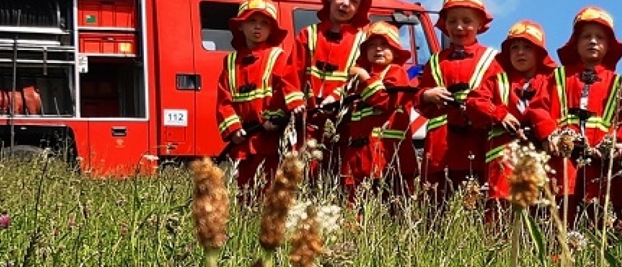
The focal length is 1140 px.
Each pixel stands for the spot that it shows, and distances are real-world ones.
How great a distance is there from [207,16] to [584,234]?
10963 mm

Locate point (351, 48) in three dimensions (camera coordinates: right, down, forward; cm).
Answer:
(28, -59, 796)

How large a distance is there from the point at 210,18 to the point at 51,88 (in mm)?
1928

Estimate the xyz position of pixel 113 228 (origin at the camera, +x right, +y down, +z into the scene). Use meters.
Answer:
(-0.71, 0.34, 4.27)

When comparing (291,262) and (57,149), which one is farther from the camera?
(57,149)

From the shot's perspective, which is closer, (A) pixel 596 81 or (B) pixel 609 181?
(B) pixel 609 181

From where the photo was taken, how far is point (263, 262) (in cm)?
79

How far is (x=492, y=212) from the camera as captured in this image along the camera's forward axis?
547 centimetres

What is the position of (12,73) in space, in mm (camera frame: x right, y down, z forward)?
(-3271, -669, 13030)

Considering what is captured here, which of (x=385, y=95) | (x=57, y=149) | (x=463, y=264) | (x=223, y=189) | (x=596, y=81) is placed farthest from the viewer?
(x=57, y=149)

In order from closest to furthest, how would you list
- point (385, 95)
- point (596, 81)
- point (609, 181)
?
point (609, 181) < point (596, 81) < point (385, 95)

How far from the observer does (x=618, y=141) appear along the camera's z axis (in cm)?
559

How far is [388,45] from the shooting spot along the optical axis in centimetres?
767

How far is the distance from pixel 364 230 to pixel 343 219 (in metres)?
1.66

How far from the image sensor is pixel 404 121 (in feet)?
24.2

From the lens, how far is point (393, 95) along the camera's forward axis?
7.25m

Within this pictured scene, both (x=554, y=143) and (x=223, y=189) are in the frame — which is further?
(x=554, y=143)

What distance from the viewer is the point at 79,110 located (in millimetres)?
12909

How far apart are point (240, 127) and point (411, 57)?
4577 mm

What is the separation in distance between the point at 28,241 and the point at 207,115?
8.75 metres

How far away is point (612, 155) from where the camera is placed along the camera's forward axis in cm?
171

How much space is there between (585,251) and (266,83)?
19.6ft

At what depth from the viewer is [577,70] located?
21.5ft
